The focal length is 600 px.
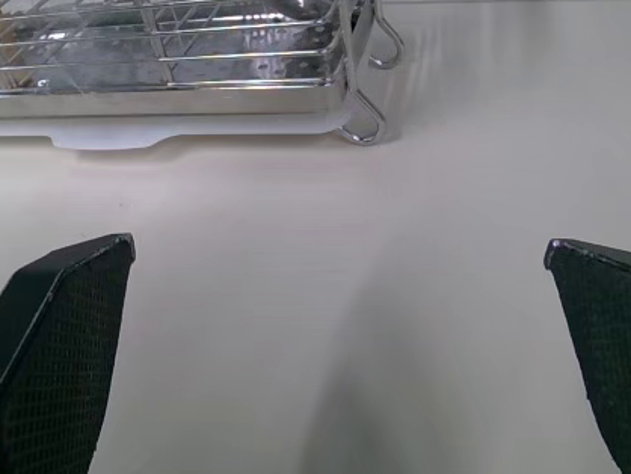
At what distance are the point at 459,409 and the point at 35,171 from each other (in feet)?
0.632

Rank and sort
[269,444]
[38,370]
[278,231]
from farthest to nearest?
[278,231] > [269,444] > [38,370]

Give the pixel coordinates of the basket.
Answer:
(120,9)

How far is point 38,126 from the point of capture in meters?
0.234

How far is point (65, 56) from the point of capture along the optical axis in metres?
0.222

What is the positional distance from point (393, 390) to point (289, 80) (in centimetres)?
11.4

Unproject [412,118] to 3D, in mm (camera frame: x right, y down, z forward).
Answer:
(35, -43, 220)

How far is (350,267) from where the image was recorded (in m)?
0.171

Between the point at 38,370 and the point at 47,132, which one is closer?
the point at 38,370

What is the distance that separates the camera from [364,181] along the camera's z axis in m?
0.199

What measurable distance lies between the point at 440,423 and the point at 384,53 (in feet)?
0.549

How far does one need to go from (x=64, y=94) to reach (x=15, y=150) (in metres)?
0.050

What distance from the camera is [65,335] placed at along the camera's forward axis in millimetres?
70

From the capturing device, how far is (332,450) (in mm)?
133

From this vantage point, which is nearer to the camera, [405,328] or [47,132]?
[405,328]

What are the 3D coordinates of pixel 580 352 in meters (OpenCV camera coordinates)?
(0.040, 0.018, 0.097)

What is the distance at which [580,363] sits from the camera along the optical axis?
0.097 metres

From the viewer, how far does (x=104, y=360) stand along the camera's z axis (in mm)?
83
